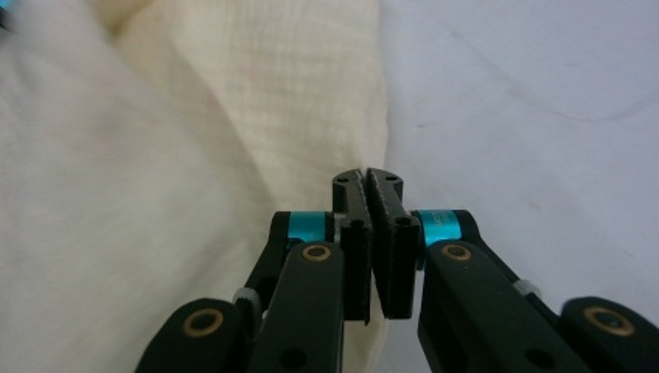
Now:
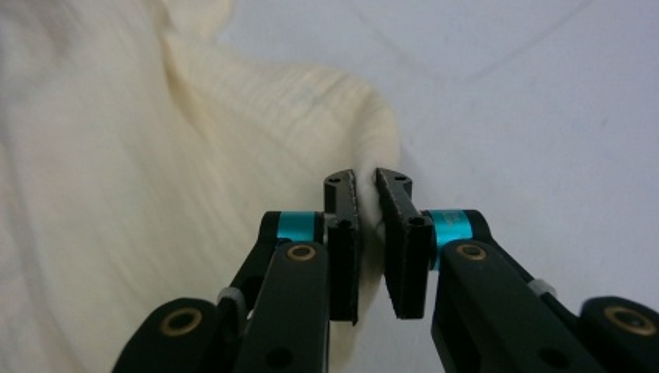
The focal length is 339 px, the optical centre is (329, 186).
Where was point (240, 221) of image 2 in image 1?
hidden
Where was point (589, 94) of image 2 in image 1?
out of view
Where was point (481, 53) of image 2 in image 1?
[621, 86]
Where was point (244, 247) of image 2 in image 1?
hidden
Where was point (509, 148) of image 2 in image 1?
out of view
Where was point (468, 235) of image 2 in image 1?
on the gripper
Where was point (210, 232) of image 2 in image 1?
hidden
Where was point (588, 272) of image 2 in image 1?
out of view
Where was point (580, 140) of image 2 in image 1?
out of view
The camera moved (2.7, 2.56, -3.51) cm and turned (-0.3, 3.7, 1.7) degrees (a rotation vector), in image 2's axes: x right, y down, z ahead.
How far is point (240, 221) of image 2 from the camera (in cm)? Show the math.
In image 1: hidden, so can't triangulate
Depth by eye: about 13.7 cm
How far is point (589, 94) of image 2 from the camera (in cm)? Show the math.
In image 1: out of view, so can't triangulate
Depth by eye: about 16.5 cm
